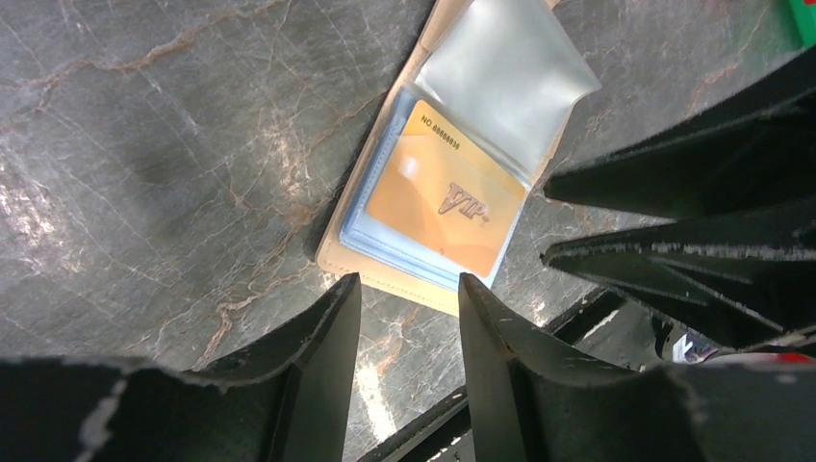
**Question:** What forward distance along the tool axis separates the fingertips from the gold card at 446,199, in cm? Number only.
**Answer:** 5.4

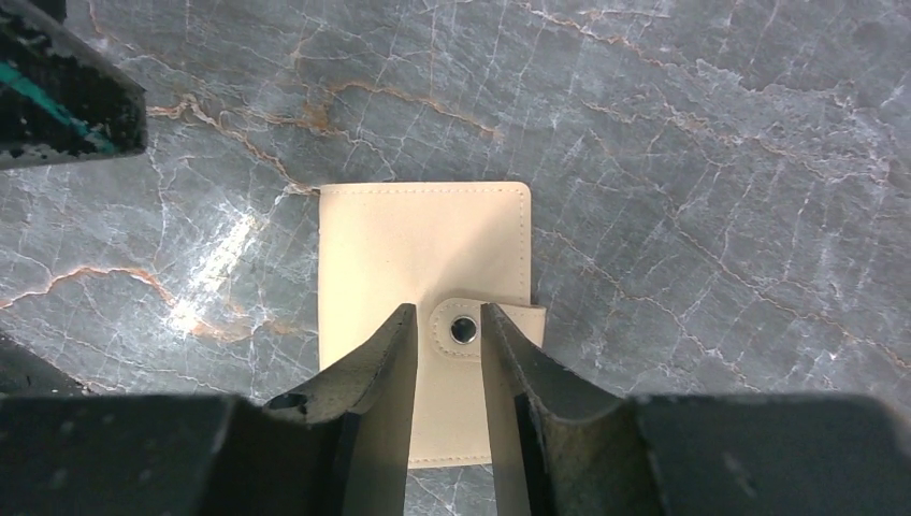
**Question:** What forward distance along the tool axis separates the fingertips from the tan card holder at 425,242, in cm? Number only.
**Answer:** 3.7

